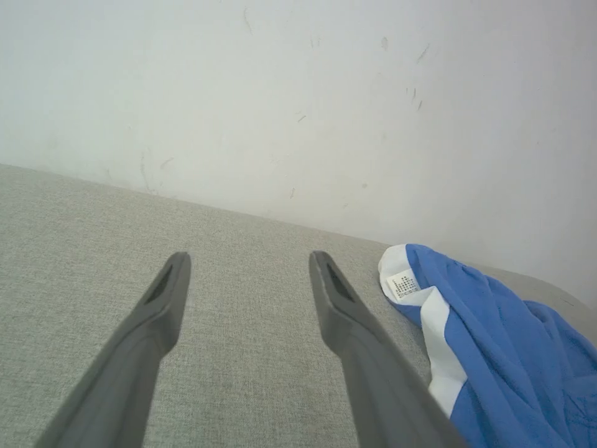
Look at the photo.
Input: which of the garment at [511, 361] and point [515, 32] does the camera see from farther away
Output: point [515, 32]
Input: I need to know which of point [398, 201] and point [223, 405] is farther from the camera.
Output: point [398, 201]
Input: how far between point [84, 91] and the garment at [511, 361]
A rough figure will do. Write numbers in words.
Output: fifty-nine centimetres
